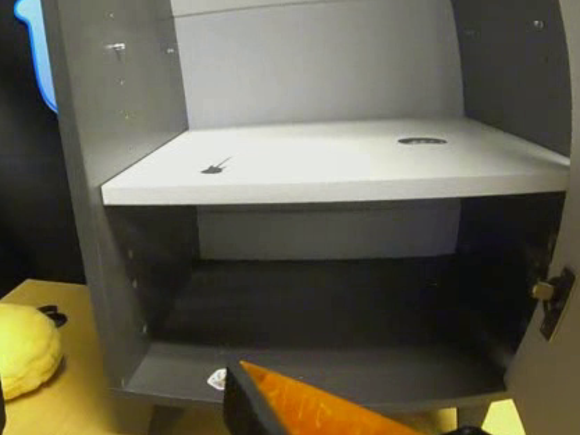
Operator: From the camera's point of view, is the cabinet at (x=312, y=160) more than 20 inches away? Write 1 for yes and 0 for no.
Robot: 0
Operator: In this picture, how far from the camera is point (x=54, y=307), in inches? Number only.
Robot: 27
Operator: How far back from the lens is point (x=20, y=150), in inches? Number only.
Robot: 27
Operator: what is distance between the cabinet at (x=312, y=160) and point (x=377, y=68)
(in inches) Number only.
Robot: 9
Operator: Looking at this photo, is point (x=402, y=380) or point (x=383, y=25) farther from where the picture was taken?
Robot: point (x=383, y=25)
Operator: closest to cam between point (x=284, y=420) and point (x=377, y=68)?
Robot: point (x=284, y=420)
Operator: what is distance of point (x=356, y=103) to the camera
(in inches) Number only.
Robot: 21
